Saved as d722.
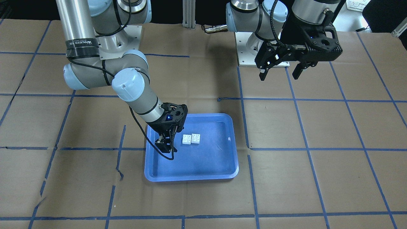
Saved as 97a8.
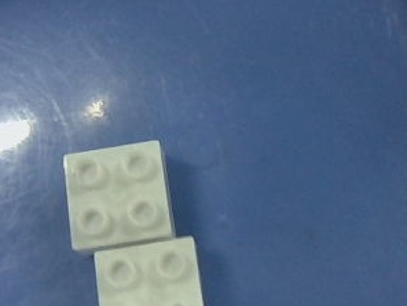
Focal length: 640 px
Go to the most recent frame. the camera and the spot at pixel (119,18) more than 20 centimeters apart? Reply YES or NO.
YES.

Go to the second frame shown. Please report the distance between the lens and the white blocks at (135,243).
That's 20.3 centimeters.

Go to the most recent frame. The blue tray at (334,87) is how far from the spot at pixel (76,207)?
My estimate is 10.1 centimeters.

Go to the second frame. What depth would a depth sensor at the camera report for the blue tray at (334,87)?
I'd estimate 23.1 centimeters.

